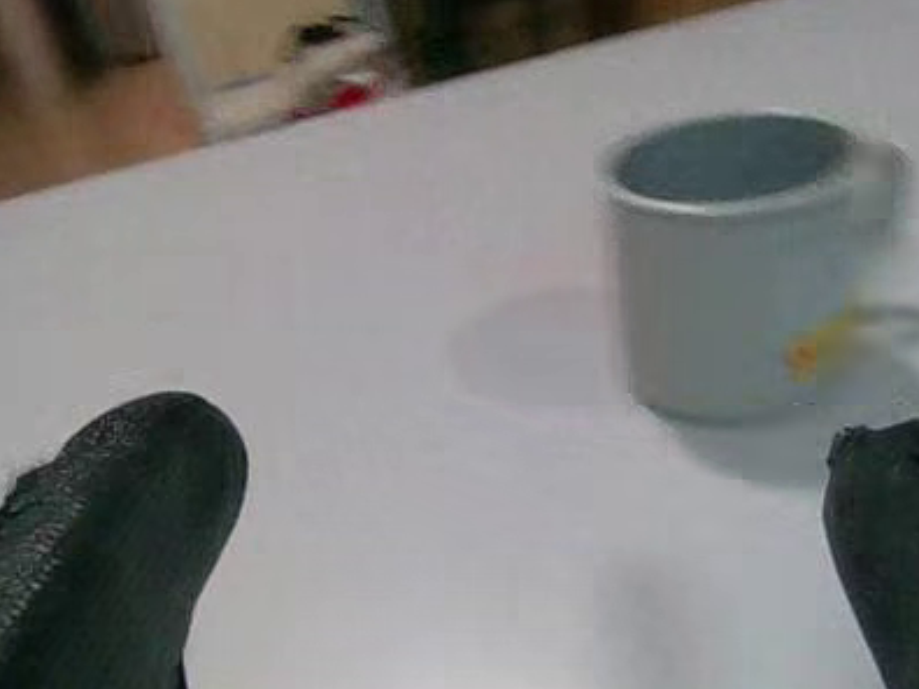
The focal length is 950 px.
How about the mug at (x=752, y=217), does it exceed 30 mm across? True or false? true
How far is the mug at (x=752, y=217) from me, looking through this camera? Approximately 252 mm.
